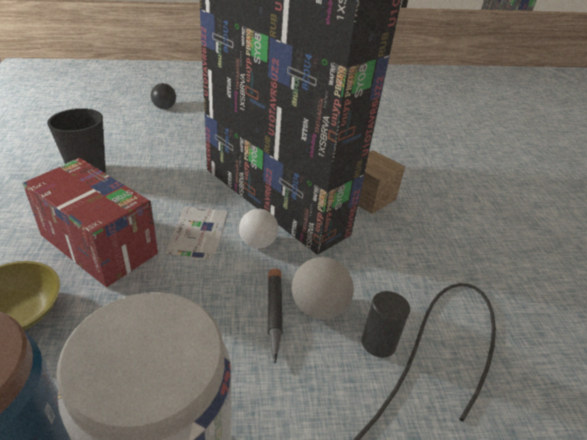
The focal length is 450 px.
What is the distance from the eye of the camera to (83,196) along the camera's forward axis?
426 millimetres

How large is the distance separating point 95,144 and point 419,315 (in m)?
0.421

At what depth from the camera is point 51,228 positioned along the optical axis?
446 millimetres

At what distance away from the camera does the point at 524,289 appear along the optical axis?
1.581 feet

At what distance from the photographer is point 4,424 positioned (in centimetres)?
21.8

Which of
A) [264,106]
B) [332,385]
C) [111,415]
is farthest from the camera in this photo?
[264,106]

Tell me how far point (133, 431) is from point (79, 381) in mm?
37

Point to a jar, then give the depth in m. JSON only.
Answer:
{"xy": [146, 373], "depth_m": 0.209}

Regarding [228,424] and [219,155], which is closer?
[228,424]

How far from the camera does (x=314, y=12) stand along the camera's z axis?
0.369 m

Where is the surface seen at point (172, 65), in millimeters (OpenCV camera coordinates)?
(-250, -320, 911)

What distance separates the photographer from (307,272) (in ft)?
1.314

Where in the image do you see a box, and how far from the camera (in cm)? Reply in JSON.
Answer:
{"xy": [93, 219], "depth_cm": 40.1}

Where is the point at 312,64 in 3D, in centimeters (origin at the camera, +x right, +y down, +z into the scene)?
(1.6, -13.5, 39.2)

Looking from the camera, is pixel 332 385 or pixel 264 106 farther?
pixel 264 106

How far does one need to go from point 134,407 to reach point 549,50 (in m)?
1.128

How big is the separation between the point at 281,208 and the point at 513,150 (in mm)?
419

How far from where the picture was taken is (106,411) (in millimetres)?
193

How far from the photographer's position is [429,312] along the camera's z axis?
441 mm
